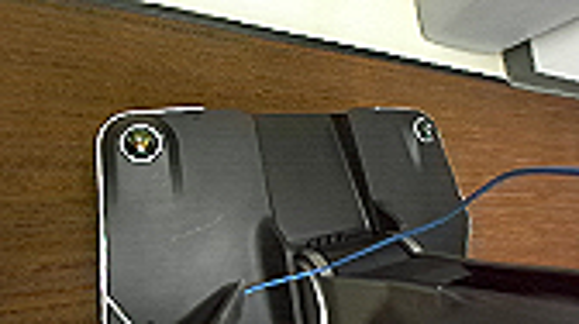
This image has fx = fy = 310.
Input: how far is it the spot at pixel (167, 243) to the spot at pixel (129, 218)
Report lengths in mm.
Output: Looks like 58 millimetres.
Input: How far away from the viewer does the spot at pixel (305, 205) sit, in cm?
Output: Roughly 53.4 centimetres.
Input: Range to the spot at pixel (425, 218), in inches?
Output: Depth: 23.3 inches.
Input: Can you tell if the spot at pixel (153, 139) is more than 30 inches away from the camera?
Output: no
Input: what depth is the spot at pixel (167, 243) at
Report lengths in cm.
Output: Roughly 41.6 centimetres.
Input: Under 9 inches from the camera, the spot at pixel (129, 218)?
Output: no
